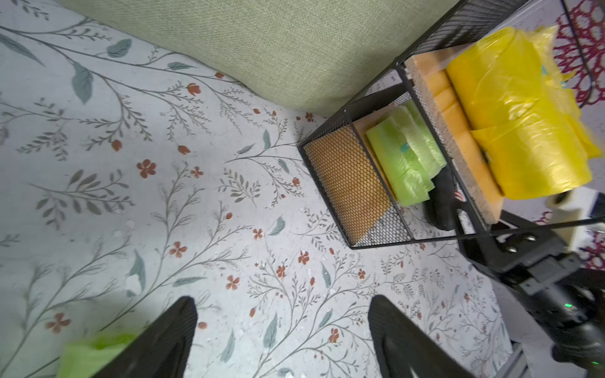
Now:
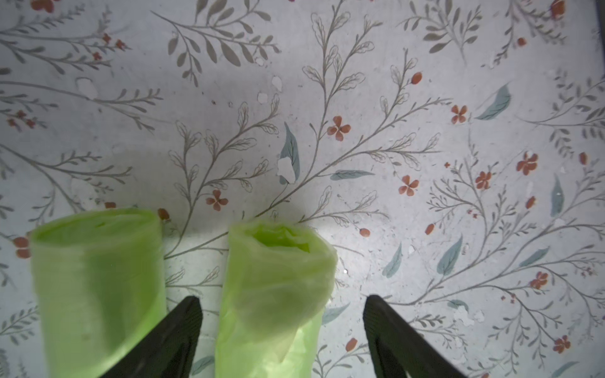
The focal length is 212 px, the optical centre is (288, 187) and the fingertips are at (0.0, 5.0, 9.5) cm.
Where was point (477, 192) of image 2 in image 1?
[279, 280]
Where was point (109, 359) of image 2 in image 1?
out of view
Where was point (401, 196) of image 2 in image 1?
[228, 291]
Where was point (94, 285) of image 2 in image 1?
out of view
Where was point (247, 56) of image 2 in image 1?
[107, 208]
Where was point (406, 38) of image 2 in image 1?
[220, 195]
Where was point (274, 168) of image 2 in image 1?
[122, 284]
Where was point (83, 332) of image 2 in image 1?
out of view
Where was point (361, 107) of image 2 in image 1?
[194, 235]
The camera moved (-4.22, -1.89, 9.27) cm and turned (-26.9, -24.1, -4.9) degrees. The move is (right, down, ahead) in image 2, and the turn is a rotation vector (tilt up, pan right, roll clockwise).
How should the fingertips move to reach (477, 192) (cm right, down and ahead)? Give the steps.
Match in image 1: (279, 280)
Lens distortion: small
Corrected for the turn = (279, 280) rotated by (26.9, 24.1, 4.9) degrees = (367, 179)
Parallax in x = 367 − 477 = -110 px
Pixels from centre = 367 − 288 = 79 px
Depth = (focal length × move right − pixels from centre × move ahead) / parallax = (212 × (-4.22) − 79 × 9.27) / (-110) = (-894.64 − 732.33) / (-110) = -1626.97 / (-110) = 14.8 cm
Right of the camera = (x − centre x) × depth / focal length = (477 − 288) × 14.8 / 212 = 13.2 cm
Down from the camera = (y − centre y) × depth / focal length = (192 − 187) × 14.8 / 212 = 0.3 cm
From the fingertips = (right, down, depth) − fingertips = (13.2, 0.3, 14.8) − (0.0, 5.0, 9.5) = (13.2, -4.7, 5.3) cm
Between the fingers? no
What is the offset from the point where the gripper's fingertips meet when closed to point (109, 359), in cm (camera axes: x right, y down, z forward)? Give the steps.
Match in image 1: out of view, so can't triangulate
Estimated depth ≈ 9.3 cm
Right of the camera ≈ -7.9 cm
Down from the camera ≈ 7.2 cm
From the fingertips = (right, down, depth) − fingertips = (-7.9, 7.2, 9.3) − (0.0, 5.0, 9.5) = (-7.9, 2.2, -0.2) cm
Between the fingers? no
